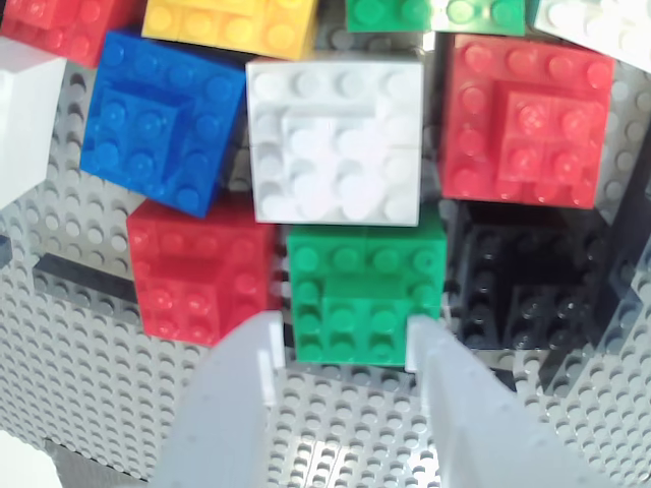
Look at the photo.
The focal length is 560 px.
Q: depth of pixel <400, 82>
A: 9.4 cm.
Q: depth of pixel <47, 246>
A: 14.1 cm.
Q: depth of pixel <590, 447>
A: 16.3 cm.
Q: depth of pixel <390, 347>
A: 11.3 cm.
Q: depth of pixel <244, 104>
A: 10.7 cm.
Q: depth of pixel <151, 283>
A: 10.8 cm.
